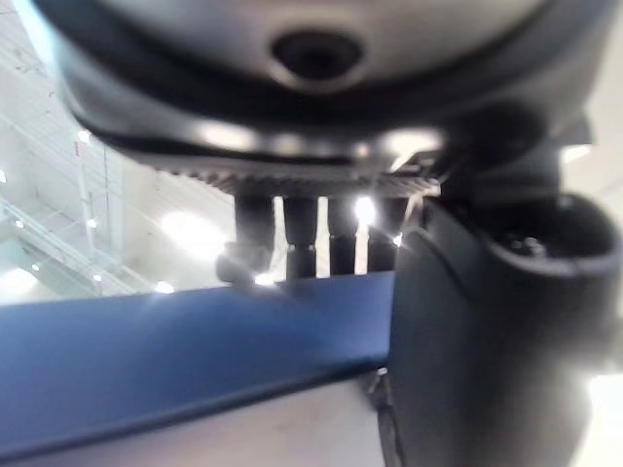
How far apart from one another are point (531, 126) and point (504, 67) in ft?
0.04

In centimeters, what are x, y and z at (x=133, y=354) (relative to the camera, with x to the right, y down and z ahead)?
(-4.6, 2.4, 7.0)

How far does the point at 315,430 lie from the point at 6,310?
8.9 centimetres

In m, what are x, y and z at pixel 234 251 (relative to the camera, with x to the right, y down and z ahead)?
(-0.031, -0.001, 0.099)

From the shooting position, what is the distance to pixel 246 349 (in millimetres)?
78

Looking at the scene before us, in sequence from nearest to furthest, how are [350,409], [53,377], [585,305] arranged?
[585,305], [53,377], [350,409]

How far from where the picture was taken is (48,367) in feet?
0.21

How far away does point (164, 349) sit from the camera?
7.2 centimetres

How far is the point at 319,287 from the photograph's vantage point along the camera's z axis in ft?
0.33

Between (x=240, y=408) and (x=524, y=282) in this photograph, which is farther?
(x=240, y=408)

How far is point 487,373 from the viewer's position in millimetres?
48

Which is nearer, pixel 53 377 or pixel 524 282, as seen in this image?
pixel 524 282

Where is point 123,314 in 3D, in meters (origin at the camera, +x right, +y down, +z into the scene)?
(-0.054, 0.016, 0.077)

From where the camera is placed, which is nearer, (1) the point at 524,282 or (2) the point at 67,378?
(1) the point at 524,282

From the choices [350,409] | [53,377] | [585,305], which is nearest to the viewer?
[585,305]

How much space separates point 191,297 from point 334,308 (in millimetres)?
44

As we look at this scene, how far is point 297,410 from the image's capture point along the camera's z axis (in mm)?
80

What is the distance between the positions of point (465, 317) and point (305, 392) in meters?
0.05

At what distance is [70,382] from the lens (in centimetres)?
6.2

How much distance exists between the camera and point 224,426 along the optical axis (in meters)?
0.07

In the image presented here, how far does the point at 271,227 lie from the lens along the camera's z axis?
103 mm

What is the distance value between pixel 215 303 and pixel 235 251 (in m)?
0.02
